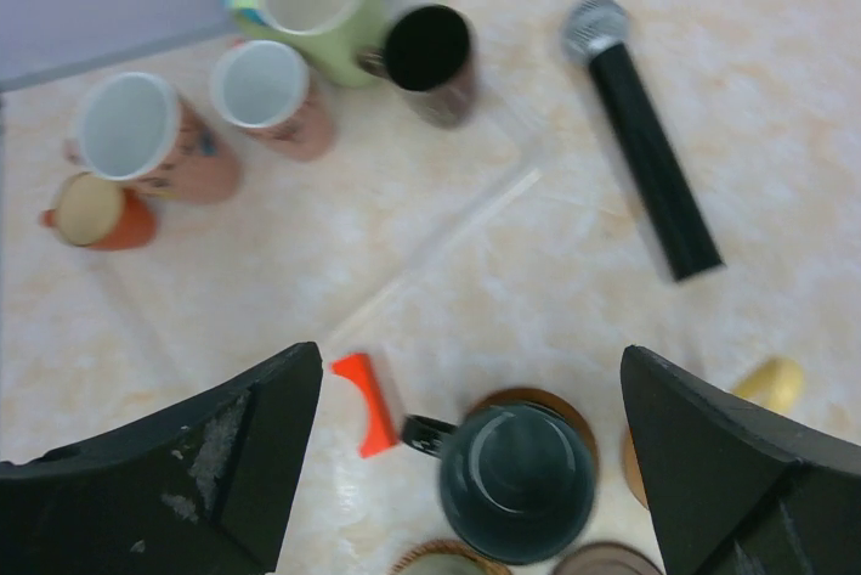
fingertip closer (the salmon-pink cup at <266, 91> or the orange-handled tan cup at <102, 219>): The salmon-pink cup
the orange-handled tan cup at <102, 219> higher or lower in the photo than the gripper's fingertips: Higher
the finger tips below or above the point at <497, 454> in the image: Above
